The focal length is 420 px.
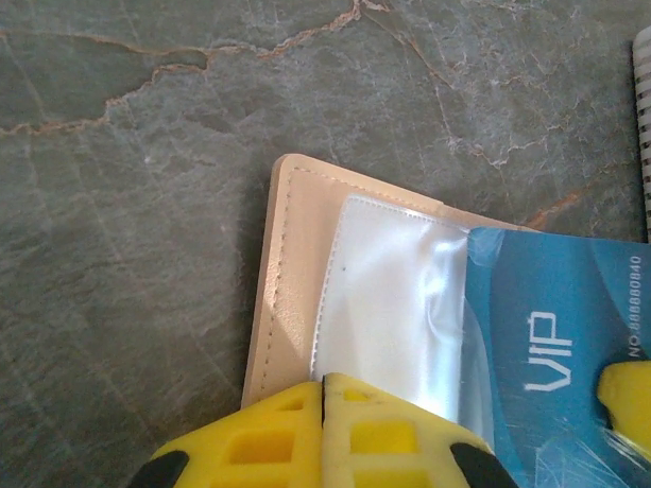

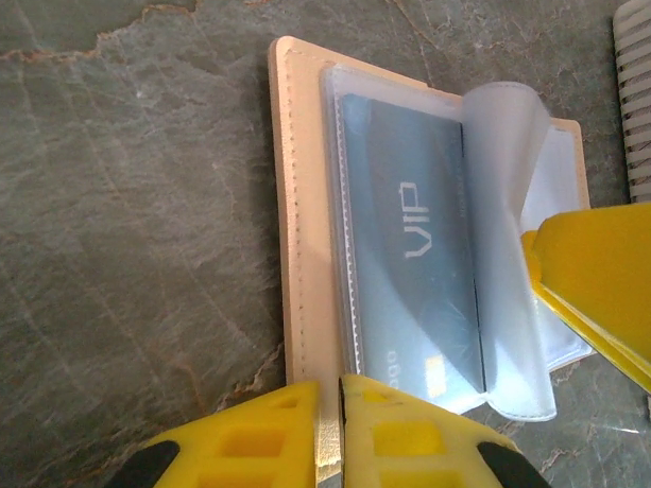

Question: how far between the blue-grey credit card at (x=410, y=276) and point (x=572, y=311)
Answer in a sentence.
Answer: Measured in 3D, the distance from the blue-grey credit card at (x=410, y=276) to point (x=572, y=311) is 3.8 centimeters.

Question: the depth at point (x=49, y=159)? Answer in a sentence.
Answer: Seen from the camera, point (x=49, y=159) lies at a depth of 7.5 centimeters.

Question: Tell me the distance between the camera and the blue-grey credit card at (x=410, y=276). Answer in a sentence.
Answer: The blue-grey credit card at (x=410, y=276) sits 11.0 centimeters from the camera.

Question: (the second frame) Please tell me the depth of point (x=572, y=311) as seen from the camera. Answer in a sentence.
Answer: The camera's distance to point (x=572, y=311) comes out to 8.5 centimeters.

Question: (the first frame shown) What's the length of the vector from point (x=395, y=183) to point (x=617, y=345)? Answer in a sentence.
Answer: From point (x=395, y=183) to point (x=617, y=345) it is 7.4 centimeters.

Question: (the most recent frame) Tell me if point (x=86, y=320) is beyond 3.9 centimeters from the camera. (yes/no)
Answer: yes

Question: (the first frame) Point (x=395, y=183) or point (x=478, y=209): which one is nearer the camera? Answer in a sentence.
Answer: Of point (x=395, y=183) and point (x=478, y=209), the shallower in depth is point (x=395, y=183).

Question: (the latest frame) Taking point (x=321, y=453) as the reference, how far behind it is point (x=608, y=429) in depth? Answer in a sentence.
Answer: Depth-wise, point (x=608, y=429) exceeds point (x=321, y=453) by 10.7 centimeters.

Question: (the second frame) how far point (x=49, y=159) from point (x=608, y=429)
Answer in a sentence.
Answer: The estimated distance from point (x=608, y=429) to point (x=49, y=159) is 24.3 centimeters.

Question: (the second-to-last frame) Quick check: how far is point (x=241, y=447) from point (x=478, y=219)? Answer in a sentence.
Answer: Measured in 3D, the distance from point (x=241, y=447) to point (x=478, y=219) is 10.3 centimeters.

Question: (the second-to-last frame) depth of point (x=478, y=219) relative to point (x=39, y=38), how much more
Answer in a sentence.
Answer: The camera's distance to point (x=478, y=219) is greater than its distance to point (x=39, y=38) by 6.3 centimeters.

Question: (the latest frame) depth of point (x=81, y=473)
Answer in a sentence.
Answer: The camera sees point (x=81, y=473) at a depth of 7.3 centimeters.

